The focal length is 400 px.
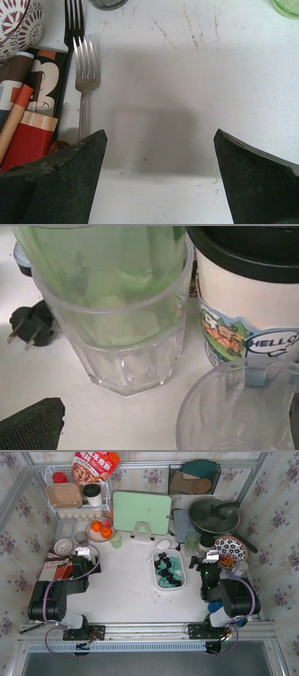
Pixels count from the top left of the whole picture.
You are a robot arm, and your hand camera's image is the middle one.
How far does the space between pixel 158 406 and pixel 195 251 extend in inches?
3.96

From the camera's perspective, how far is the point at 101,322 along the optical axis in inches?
7.72

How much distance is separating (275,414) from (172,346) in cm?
7.1

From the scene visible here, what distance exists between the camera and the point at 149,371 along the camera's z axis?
24.1 cm

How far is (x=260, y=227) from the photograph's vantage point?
0.533 ft

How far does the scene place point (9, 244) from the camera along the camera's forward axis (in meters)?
0.363

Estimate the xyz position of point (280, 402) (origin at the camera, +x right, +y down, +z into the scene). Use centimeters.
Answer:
(6.9, 3.4, 20.6)

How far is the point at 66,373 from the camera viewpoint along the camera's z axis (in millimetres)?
272

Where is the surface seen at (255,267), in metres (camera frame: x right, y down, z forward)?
(0.045, -0.030, 0.169)

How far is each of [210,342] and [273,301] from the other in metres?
0.067

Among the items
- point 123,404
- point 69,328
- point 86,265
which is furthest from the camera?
point 123,404

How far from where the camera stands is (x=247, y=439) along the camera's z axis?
22.9 centimetres

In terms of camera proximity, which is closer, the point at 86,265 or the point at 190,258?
the point at 86,265

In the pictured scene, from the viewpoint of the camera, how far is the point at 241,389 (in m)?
0.201

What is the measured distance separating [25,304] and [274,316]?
0.198 meters

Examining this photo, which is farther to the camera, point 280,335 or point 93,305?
point 280,335

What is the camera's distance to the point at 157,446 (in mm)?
234
